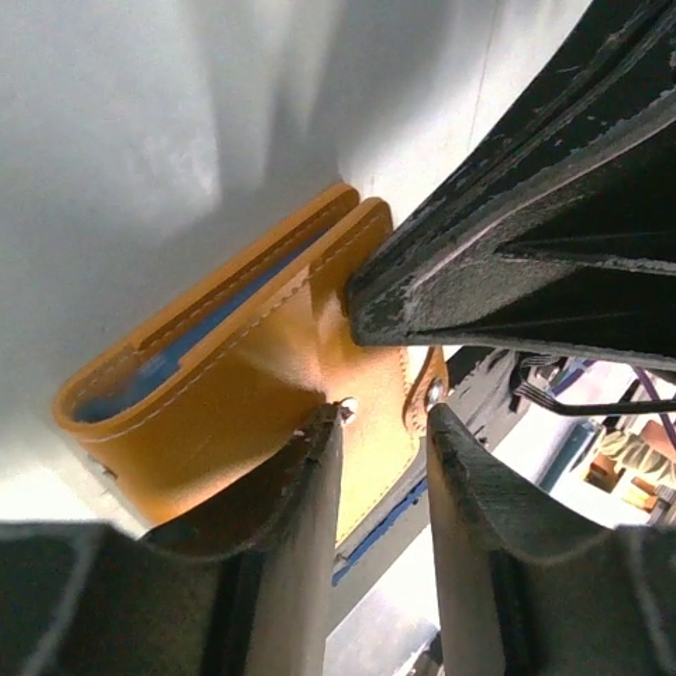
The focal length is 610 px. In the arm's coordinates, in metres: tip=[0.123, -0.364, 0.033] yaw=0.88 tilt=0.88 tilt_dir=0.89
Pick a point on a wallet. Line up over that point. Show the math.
Wallet: at (195, 397)
Where the gripper would land: (354, 398)
Offset right in the image: about -0.036 m
Offset up in the image: about 0.036 m
Image right, in the arm's axes = (cos(yaw), sin(yaw)) = (cos(0.88), sin(0.88)) = (0.637, 0.771)
Image up, in the arm's axes = (-sin(yaw), cos(yaw)) = (-0.771, 0.637)
Move = offset right * image right + offset up * image up = -0.036 * (0.637, 0.771) + 0.036 * (-0.771, 0.637) = (-0.051, -0.005) m
New position = tip + move = (0.123, -0.364) + (-0.051, -0.005) = (0.072, -0.369) m
Distance to move = sqrt((-0.051)^2 + (-0.005)^2) = 0.051 m
Already lined up (within 0.02 m)? 0.051 >= 0.02, so no
